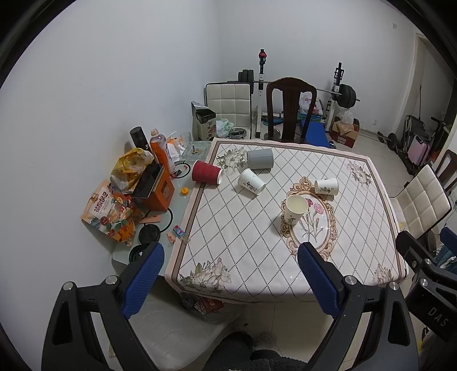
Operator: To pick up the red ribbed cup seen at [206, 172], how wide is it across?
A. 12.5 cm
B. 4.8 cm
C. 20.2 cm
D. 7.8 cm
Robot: D
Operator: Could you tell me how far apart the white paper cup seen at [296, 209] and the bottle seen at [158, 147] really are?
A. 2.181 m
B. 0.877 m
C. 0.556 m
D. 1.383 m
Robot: C
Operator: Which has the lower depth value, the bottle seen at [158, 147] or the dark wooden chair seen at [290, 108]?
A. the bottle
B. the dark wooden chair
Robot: A
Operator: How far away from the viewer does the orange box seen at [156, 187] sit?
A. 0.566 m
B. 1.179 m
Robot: A
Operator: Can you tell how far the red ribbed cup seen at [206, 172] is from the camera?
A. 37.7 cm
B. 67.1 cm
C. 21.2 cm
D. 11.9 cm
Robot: B
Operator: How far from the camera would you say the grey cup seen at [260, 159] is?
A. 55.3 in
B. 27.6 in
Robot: B
